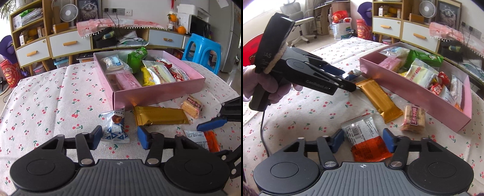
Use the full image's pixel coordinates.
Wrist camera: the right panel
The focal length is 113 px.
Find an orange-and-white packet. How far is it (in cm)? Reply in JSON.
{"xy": [366, 137], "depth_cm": 14.4}
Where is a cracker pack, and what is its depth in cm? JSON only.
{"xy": [414, 119], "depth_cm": 15.6}
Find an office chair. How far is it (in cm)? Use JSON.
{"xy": [298, 24], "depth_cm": 137.2}
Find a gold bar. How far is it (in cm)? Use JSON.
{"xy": [379, 99], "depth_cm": 19.2}
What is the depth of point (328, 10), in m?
1.355
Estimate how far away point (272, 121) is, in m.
0.171
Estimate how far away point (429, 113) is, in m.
0.182
